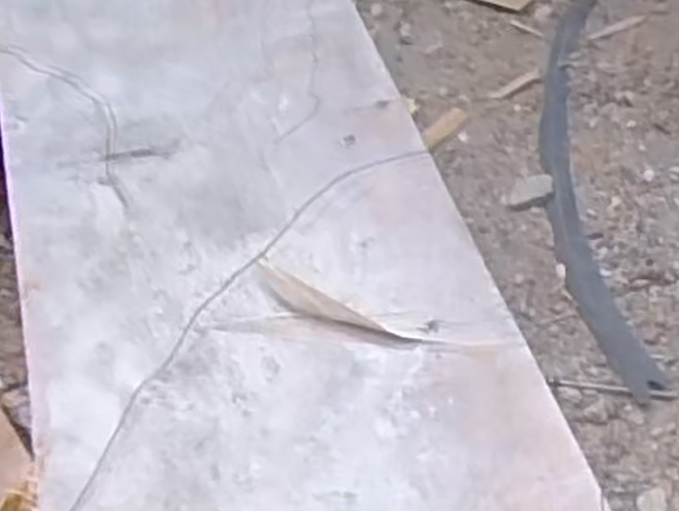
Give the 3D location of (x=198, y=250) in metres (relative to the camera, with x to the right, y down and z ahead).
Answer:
(-0.078, -0.003, 0.517)

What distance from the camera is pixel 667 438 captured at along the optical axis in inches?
19.79

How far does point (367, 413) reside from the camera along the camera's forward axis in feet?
1.471

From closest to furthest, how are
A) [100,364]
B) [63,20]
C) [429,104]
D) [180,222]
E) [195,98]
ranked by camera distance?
[100,364] < [180,222] < [195,98] < [63,20] < [429,104]

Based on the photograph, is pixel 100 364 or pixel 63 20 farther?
pixel 63 20

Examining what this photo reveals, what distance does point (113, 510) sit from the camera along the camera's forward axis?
0.427m

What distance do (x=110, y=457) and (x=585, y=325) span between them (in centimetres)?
28.5

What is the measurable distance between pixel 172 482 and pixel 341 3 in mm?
365

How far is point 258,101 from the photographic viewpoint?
0.584 metres

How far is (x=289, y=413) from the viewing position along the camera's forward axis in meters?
0.453

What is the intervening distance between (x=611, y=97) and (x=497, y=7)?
157 millimetres

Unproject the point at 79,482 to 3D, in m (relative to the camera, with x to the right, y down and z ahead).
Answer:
(-0.120, 0.105, 0.439)

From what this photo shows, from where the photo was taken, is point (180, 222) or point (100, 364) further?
point (180, 222)

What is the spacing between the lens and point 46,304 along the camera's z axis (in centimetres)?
50.2

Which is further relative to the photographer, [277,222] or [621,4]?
[621,4]

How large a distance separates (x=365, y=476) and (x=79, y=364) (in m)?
0.159

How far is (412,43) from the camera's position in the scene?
77.9cm

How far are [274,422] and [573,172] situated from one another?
0.307 metres

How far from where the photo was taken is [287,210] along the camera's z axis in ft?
1.735

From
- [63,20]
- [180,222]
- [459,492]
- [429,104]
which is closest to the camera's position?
[459,492]

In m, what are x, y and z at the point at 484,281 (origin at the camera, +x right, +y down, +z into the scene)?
(0.077, 0.014, 0.494)

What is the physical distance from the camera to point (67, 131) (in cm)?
58.1

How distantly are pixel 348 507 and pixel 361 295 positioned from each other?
11.5cm
